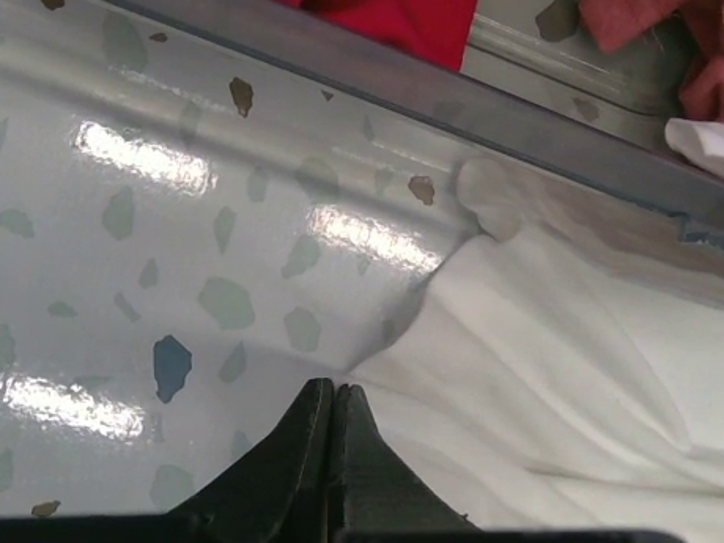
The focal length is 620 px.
**Question:** Give the 3D distance separating the point at 197,266 and the point at 502,214. I need it in cm. Round it.
**Answer:** 11

**Question:** Checking: how far is the point at 693,277 from my camera right now in cm? Round it.
**Answer:** 14

**Question:** Q: distance between the point at 241,284 and the point at 685,35 in cm? Round it.
**Answer:** 18

